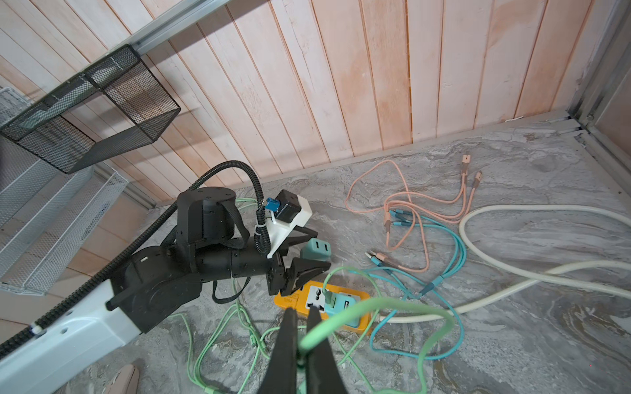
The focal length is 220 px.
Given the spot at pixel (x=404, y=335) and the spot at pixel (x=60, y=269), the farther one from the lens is the spot at pixel (x=60, y=269).
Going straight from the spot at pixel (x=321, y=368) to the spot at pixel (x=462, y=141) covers 54 cm.
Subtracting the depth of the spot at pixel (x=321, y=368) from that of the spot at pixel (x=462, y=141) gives 40 cm.
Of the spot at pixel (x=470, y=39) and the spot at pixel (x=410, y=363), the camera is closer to the spot at pixel (x=410, y=363).
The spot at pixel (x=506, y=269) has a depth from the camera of 28 cm.
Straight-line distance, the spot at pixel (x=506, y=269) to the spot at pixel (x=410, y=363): 17 cm.
